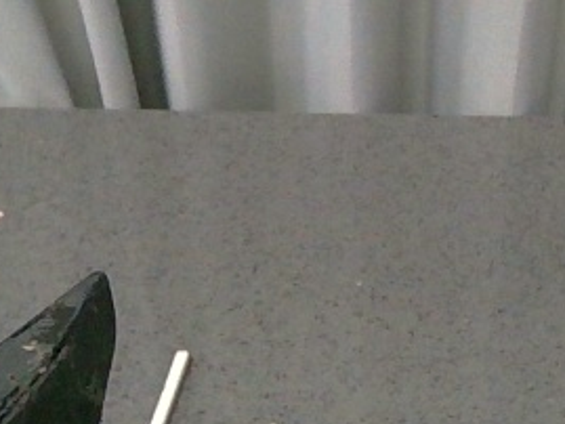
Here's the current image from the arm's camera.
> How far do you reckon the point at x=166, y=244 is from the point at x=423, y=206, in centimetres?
17.5 centimetres
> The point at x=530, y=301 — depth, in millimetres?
500 millimetres
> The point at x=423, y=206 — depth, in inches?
22.8 inches
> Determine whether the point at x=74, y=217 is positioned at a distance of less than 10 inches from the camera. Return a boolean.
false
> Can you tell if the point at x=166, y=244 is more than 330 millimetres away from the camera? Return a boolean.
true
